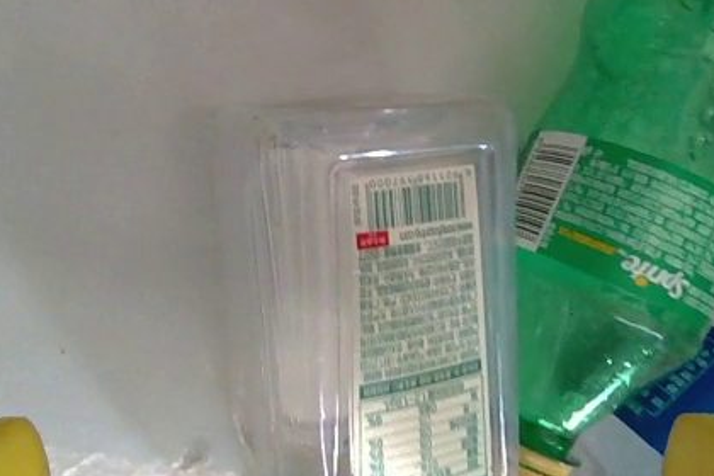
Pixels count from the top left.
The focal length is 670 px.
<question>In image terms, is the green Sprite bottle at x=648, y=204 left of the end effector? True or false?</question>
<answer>False</answer>
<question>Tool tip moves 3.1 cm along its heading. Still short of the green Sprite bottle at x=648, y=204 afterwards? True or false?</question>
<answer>True</answer>
